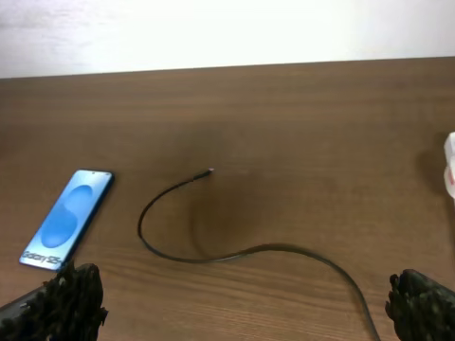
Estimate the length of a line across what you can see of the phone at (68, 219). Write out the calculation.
True size ≈ 15.4 cm
Edges: (39, 266), (100, 171)
Size in the image = √((100 − 39)² + (266 − 171)²) = 113 px
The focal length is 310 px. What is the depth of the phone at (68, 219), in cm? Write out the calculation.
Distance = focal length × true size ÷ size in the image = 310 × 15.4 ÷ 113 = 42.2 cm
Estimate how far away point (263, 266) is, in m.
0.361
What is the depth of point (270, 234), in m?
0.383
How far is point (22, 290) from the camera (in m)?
0.397
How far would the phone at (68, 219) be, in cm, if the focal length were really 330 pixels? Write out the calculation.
Distance = focal length × true size ÷ size in the image = 330 × 15.4 ÷ 113 = 45.0 cm
